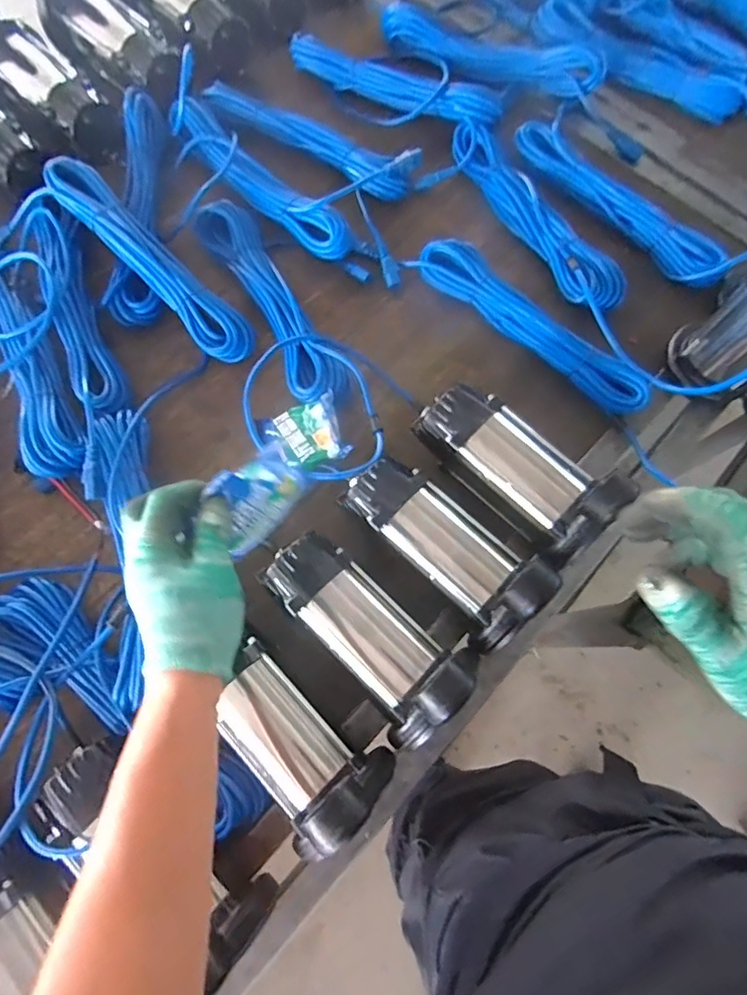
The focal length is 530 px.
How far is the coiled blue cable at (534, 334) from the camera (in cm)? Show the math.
Endpoints: (424, 248), (647, 406)
Actual size ≈ 37.2 cm
Size in the image = √((647 - 424)² + (406 - 248)²) = 273 px
Depth = focal length · actual size / size in the image = 530 · 37.2 / 273 = 72.2 cm
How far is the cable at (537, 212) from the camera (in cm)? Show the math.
Endpoints: (453, 131), (620, 305)
Actual size ≈ 35.6 cm
Size in the image = √((620 - 453)² + (305 - 131)²) = 241 px
Depth = focal length · actual size / size in the image = 530 · 35.6 / 241 = 78.3 cm
